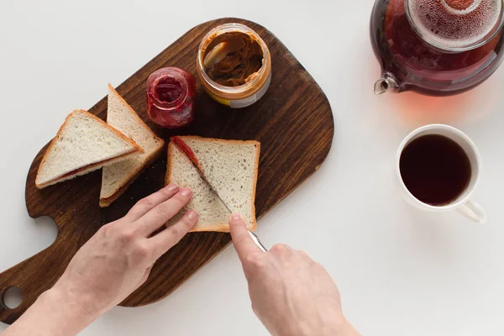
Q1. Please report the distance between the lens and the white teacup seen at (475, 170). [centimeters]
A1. 74.9

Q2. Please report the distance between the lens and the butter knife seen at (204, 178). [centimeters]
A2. 80.2

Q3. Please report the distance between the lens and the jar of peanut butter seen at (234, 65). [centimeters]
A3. 76.0

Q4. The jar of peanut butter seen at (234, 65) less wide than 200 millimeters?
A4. yep

